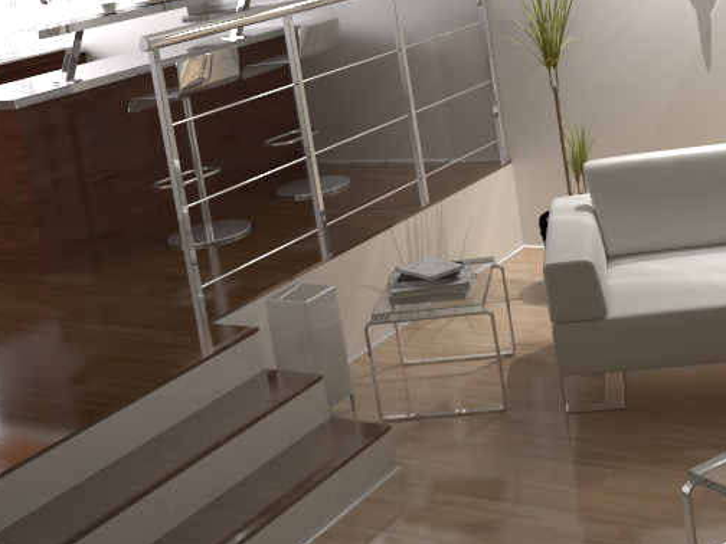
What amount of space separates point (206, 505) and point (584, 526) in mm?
1105

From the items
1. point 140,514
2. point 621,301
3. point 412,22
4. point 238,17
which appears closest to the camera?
point 140,514

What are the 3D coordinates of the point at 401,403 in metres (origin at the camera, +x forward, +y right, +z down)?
(4.81, 0.14, 0.47)

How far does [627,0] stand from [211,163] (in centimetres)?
224

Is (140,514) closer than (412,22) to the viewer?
Yes

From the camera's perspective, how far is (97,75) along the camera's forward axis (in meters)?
5.86

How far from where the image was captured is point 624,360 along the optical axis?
4233mm

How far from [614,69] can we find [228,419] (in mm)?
2750

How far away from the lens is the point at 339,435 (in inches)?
167

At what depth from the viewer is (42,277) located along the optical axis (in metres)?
5.63

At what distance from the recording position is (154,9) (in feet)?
19.1

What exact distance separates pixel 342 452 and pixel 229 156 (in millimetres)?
2763

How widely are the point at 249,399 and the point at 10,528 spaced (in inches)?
35.5

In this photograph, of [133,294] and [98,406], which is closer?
[98,406]

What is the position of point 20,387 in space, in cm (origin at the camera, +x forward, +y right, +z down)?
(428, -112, 37)

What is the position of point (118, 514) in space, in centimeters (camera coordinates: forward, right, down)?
(365, -67, 65)

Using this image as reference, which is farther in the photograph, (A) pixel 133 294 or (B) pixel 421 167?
(B) pixel 421 167

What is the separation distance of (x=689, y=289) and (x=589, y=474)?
0.71 meters

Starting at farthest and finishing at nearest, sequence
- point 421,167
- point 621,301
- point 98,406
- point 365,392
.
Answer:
1. point 421,167
2. point 365,392
3. point 621,301
4. point 98,406

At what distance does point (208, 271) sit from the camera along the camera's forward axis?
5.27 metres

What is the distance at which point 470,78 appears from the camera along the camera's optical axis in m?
6.33

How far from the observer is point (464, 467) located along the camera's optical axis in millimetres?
4228

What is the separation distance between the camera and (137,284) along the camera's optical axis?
17.3ft
